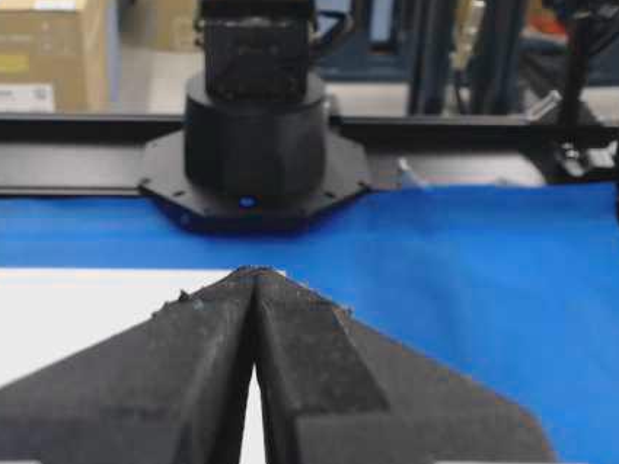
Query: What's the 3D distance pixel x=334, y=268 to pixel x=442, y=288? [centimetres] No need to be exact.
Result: Roughly 8 centimetres in a straight line.
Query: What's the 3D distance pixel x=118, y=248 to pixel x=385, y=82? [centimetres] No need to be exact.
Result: Roughly 269 centimetres in a straight line.
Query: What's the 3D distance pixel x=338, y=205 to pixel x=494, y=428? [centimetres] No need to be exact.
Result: Roughly 72 centimetres in a straight line.
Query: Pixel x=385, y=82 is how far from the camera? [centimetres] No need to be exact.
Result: It's roughly 333 centimetres from the lens.
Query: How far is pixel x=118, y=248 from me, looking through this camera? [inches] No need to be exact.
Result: 29 inches from the camera.
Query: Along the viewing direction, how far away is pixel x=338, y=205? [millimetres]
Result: Its depth is about 784 millimetres.
